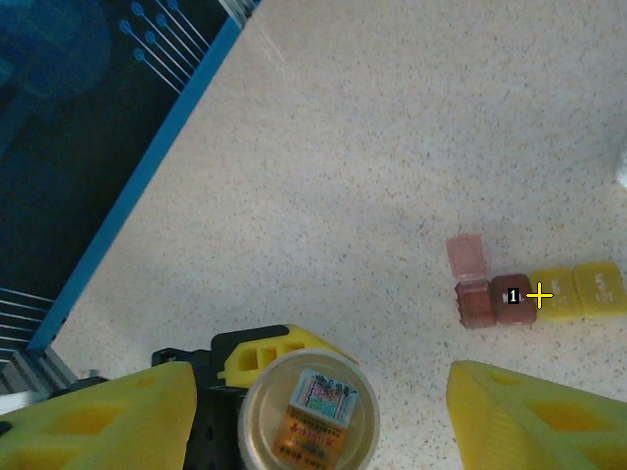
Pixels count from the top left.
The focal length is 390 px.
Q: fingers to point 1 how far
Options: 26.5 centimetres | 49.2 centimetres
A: 26.5 centimetres
